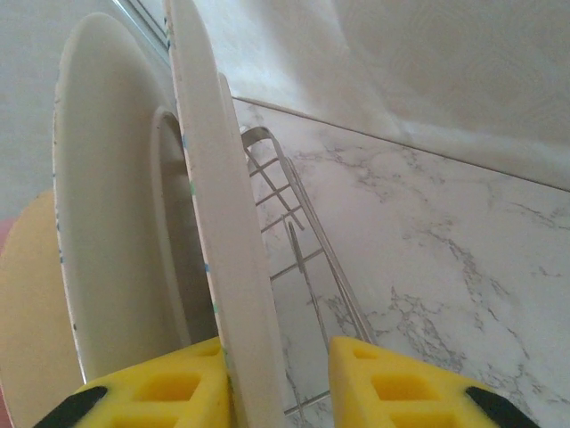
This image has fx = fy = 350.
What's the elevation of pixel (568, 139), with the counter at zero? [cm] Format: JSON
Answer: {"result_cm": 5.0}
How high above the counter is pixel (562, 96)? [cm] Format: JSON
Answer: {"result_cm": 8.3}
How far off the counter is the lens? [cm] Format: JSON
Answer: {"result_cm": 24.8}
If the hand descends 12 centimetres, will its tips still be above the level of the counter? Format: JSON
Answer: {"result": true}
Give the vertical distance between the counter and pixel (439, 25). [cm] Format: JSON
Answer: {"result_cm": 12.9}
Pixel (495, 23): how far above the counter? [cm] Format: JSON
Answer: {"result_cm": 12.9}
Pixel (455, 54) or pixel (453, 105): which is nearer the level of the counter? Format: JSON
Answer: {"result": "pixel (453, 105)"}
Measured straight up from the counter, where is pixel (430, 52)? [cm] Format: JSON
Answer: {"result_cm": 11.0}
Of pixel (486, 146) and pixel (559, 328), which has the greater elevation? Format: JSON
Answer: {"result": "pixel (486, 146)"}
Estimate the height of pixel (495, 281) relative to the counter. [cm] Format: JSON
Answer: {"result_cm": 0.0}
